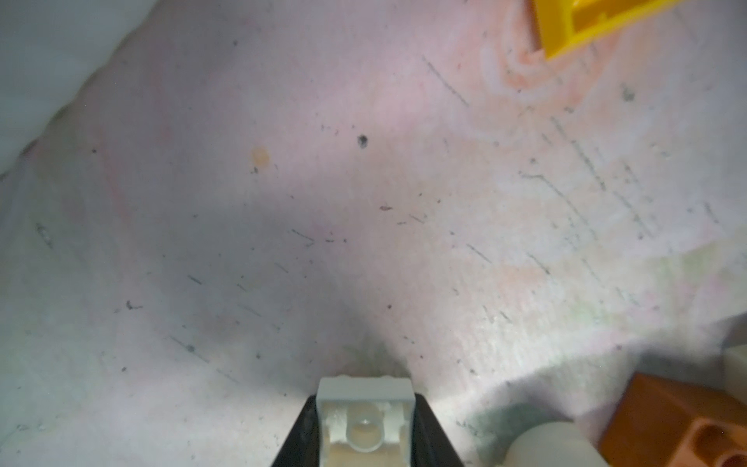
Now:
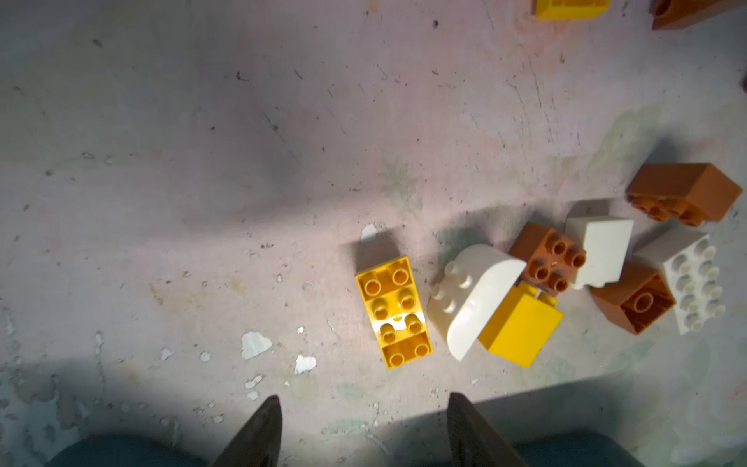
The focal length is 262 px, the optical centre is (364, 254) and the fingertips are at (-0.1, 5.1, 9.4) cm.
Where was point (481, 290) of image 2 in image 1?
out of view
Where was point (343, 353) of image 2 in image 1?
out of view
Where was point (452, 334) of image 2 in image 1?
out of view
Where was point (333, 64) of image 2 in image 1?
[233, 251]
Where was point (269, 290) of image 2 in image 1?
out of view
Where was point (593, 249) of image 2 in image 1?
out of view
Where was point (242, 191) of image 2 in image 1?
[180, 424]
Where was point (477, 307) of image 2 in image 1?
out of view
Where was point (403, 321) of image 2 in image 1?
out of view
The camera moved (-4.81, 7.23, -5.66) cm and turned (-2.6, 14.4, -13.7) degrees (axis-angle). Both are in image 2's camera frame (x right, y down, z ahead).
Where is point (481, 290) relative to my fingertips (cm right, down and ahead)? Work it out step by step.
Same point in image 1: out of view, so can't triangulate
Depth ≈ 14.5 cm
Right of the camera ≈ 6.5 cm
Down from the camera ≈ 1.8 cm
Offset = (right, down, depth) - fingertips = (6.5, 1.8, 14.5) - (-0.1, 5.1, 9.4) = (6.6, -3.3, 5.1) cm
Between the fingers? no
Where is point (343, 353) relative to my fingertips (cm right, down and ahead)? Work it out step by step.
Same point in image 1: out of view, so can't triangulate
Depth ≈ 18.1 cm
Right of the camera ≈ -1.4 cm
Down from the camera ≈ 6.3 cm
Offset = (right, down, depth) - fingertips = (-1.4, 6.3, 18.1) - (-0.1, 5.1, 9.4) = (-1.3, 1.2, 8.7) cm
Between the fingers? no
